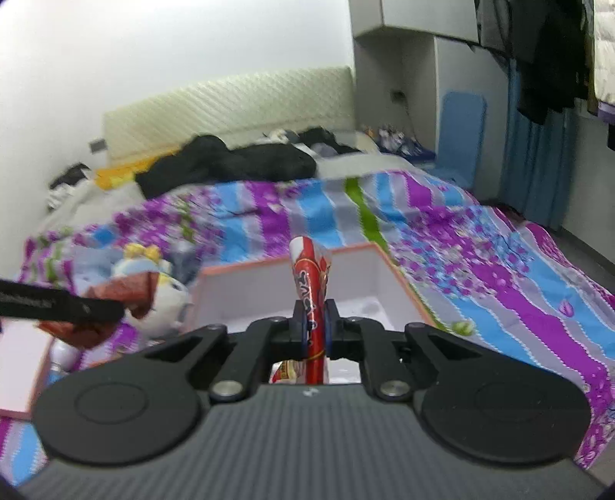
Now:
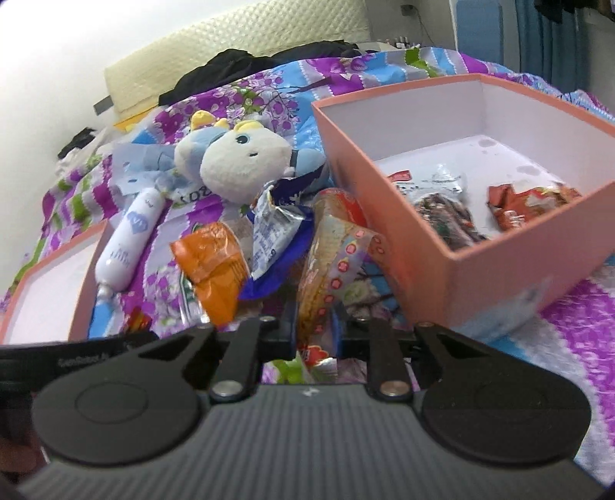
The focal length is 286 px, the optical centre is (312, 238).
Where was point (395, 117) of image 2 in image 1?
[277, 284]
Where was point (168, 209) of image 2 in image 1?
hidden
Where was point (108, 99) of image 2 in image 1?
[103, 142]
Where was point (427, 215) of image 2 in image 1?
hidden
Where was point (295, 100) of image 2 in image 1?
[223, 230]
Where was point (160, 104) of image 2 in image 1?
[134, 180]
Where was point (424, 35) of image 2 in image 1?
[408, 125]
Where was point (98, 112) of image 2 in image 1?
[93, 151]
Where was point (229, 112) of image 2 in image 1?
[168, 228]
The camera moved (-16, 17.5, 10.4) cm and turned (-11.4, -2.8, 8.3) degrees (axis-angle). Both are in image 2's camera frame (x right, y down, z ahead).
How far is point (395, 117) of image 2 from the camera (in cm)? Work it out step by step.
Match in image 1: (277, 284)
Lens distortion: too large to triangulate
Depth by eye ≈ 40.2 cm
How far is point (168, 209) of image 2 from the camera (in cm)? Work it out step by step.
Match in image 1: hidden, so can't triangulate
Depth by eye ≈ 47.7 cm
